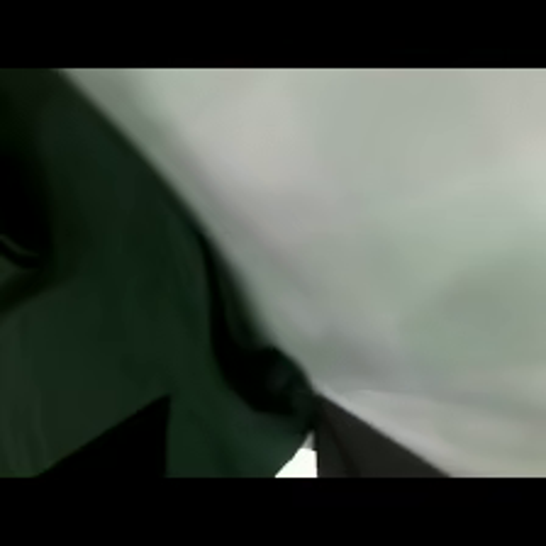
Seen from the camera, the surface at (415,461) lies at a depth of 14.1 cm.
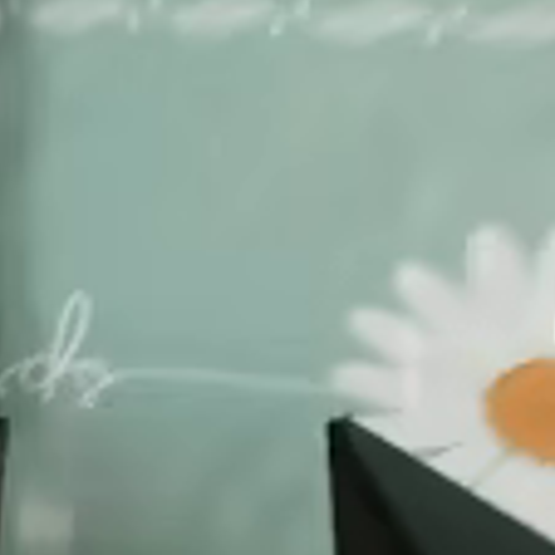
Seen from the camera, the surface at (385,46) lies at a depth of 27.4 cm.
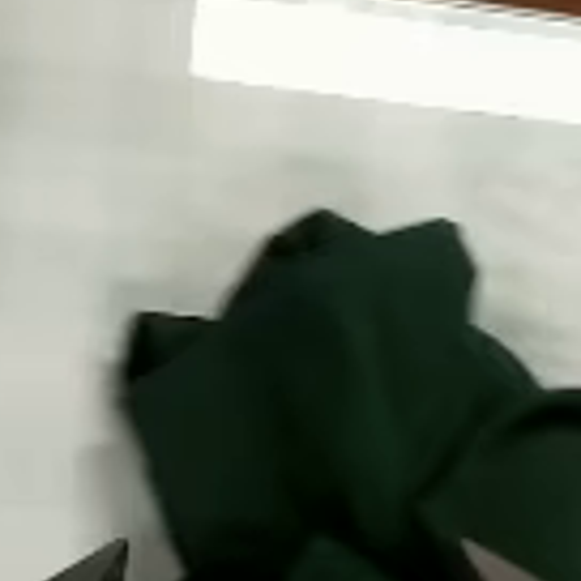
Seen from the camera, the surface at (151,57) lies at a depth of 46.3 cm.
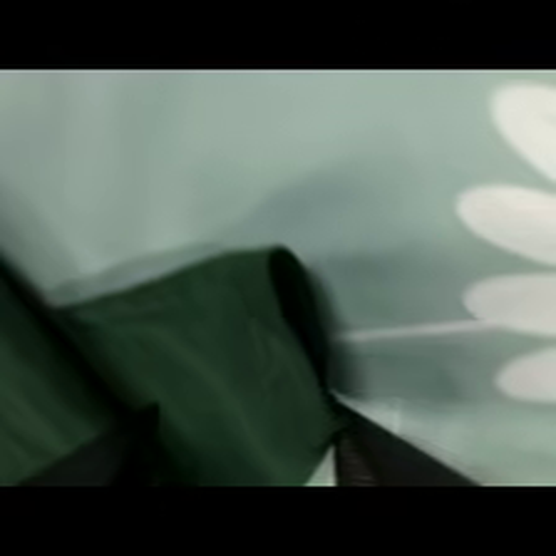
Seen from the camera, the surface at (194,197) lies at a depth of 16.3 cm.
